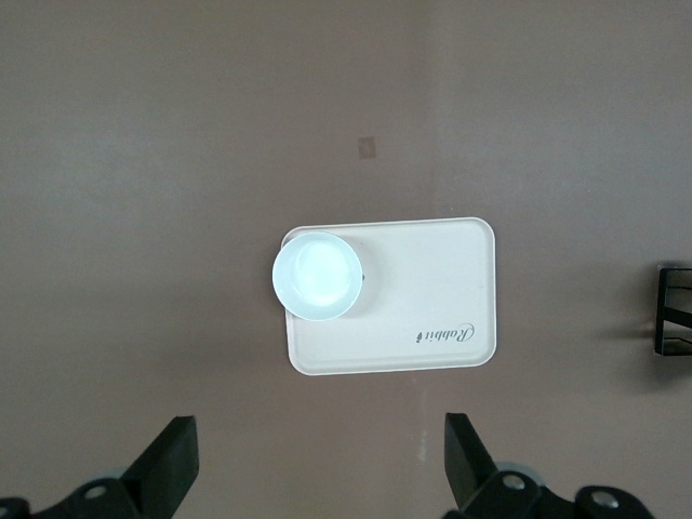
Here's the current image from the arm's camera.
The surface at (253, 340) is farther from the camera than the surface at (590, 489) by 52.0 centimetres.
Measured in 3D, the distance from the surface at (659, 70) to the surface at (590, 489) is 69.0 centimetres.
Measured from the camera, the surface at (659, 70) is 58.0 centimetres away.
As the crow flies, the surface at (130, 128) to the surface at (76, 81) is 9.6 centimetres.
